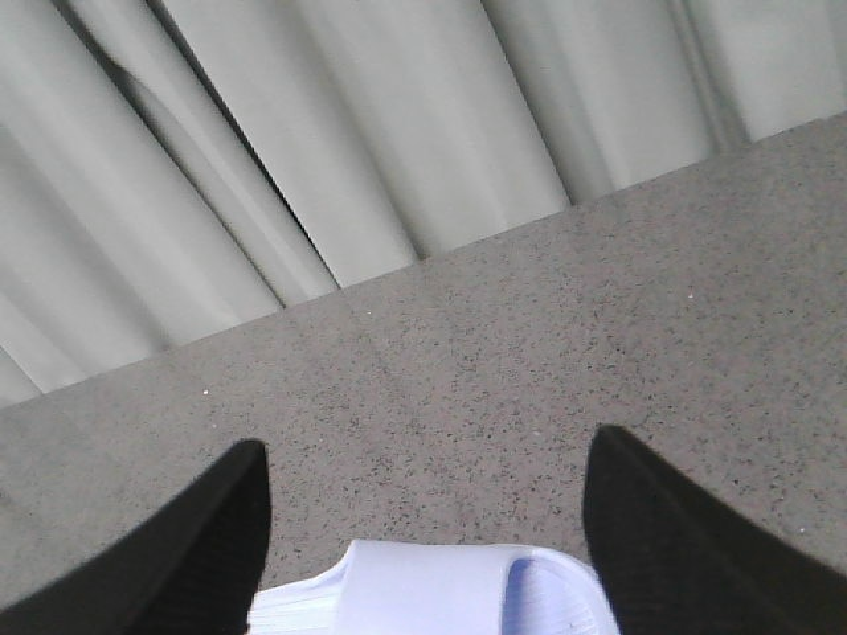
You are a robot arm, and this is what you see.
How far is the slipper @ x=387, y=588 from where the fingertips are?
Answer: around 20.5 cm
